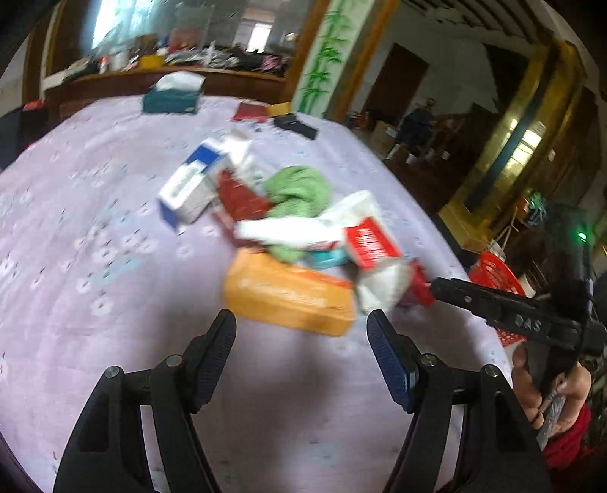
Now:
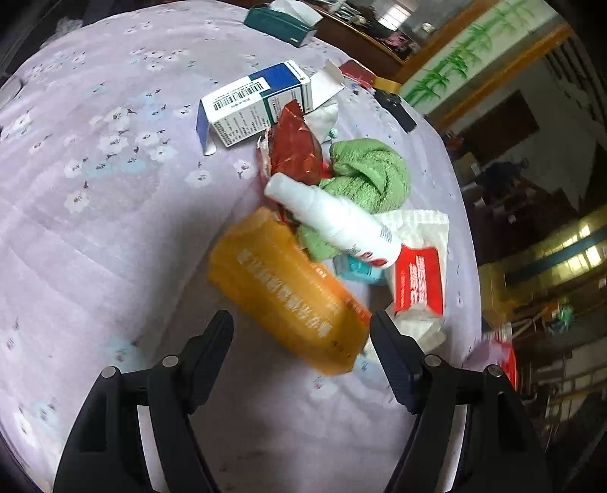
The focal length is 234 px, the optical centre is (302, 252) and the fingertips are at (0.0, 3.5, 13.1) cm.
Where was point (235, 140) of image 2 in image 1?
[197, 214]
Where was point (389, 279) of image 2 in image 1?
[348, 253]
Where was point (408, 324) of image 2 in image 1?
[378, 275]
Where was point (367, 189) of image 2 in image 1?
[301, 203]
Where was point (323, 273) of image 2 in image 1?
[301, 270]
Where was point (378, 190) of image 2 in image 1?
[309, 199]
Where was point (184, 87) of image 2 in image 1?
[133, 189]
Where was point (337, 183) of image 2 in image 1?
[280, 209]
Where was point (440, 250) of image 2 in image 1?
[376, 215]
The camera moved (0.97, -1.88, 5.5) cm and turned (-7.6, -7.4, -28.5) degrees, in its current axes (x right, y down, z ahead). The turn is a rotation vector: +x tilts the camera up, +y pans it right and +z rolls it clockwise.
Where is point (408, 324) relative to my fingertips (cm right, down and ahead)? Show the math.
In image 1: (378, 275)
Lens distortion: too large to triangulate
Depth by eye ≈ 14.6 cm
Right of the camera ≈ 7.4 cm
Down from the camera ≈ 5.0 cm
Offset = (right, down, depth) - fingertips = (7.4, 5.0, 14.6) - (0.0, 3.5, 13.1) = (7.4, 1.5, 1.5) cm
Between the fingers? no
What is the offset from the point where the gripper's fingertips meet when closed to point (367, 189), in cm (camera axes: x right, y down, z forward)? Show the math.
In image 1: (301, 203)
Lens distortion: small
Corrected for the turn = (301, 203) rotated by (7.6, 7.4, 28.5) degrees = (363, 183)
Parallax in y = 183 - 189 = -6 px, too small to triangulate
Depth by eye ≈ 15.3 cm
Right of the camera ≈ 4.5 cm
Down from the camera ≈ -4.3 cm
Offset = (right, down, depth) - fingertips = (4.5, -4.3, 15.3) - (0.0, 3.5, 13.1) = (4.5, -7.8, 2.2) cm
Between the fingers? no
